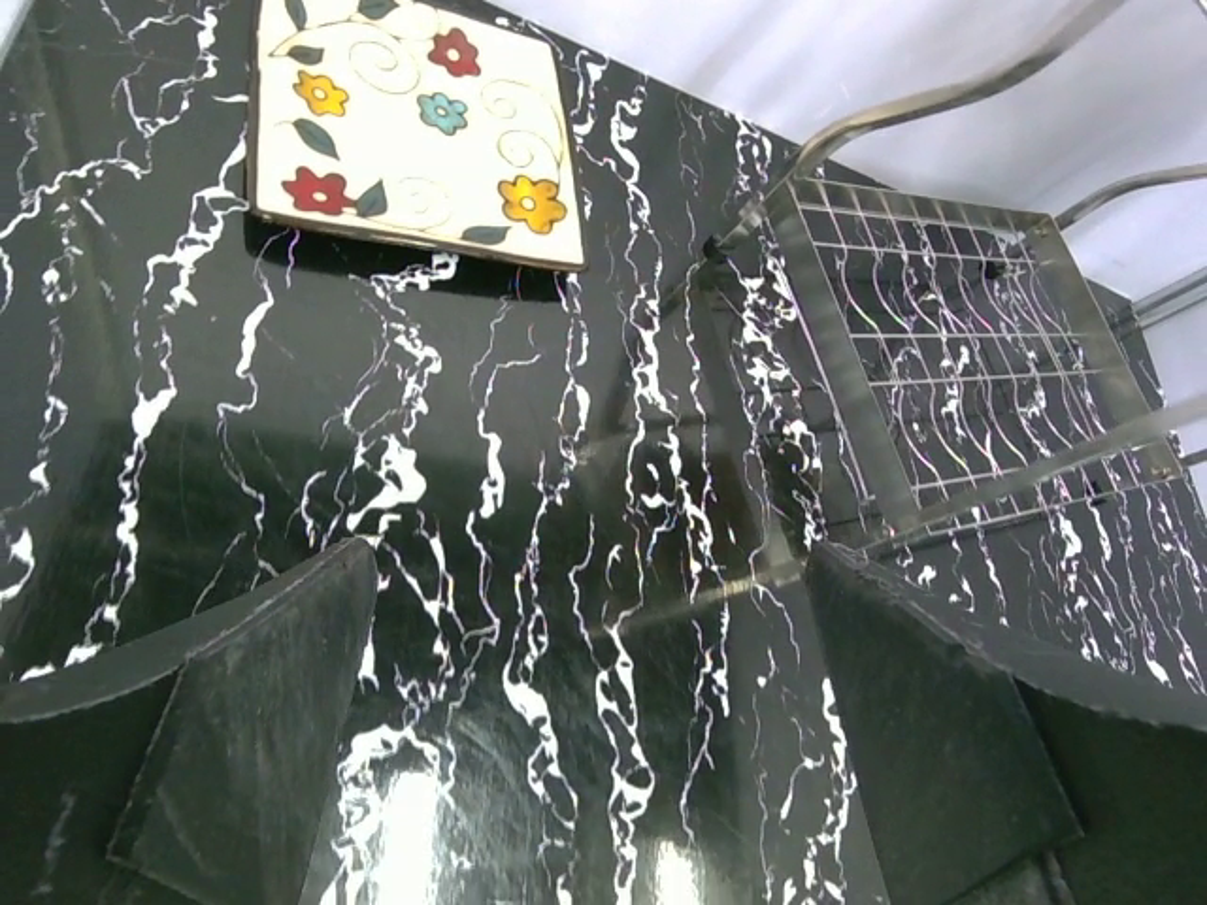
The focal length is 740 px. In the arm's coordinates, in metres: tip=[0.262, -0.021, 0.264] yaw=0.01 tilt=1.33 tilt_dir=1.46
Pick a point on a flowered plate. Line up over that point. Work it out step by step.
Flowered plate: at (408, 121)
Where the gripper would land: (369, 696)
Offset right in the image ~ -0.028 m (as if seen from straight overhead; perspective puts the point's pixel right of the landing spot)
Offset up in the image ~ 0.362 m
Image right, in the arm's axes = (cos(yaw), sin(yaw)) = (cos(0.01), sin(0.01)) = (1.000, 0.010)
Image up, in the arm's axes = (-sin(yaw), cos(yaw)) = (-0.010, 1.000)
Move = offset right * image right + offset up * image up = -0.028 * (1.000, 0.010) + 0.362 * (-0.010, 1.000) = (-0.032, 0.362) m
Goal = tip + move = (0.262, -0.021) + (-0.032, 0.362) = (0.230, 0.341) m
Length of the move = sqrt((-0.032)**2 + 0.362**2) = 0.363 m
Already lined up (within 0.02 m)? 0.363 >= 0.02, so no
